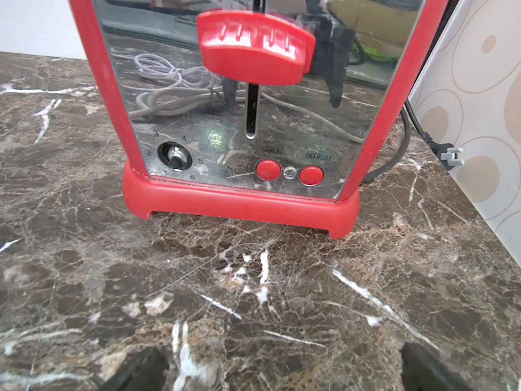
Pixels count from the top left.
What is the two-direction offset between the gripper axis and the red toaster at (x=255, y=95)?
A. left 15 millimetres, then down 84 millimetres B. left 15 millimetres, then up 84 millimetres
B.
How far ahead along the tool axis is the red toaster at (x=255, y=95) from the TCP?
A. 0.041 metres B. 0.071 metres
B.
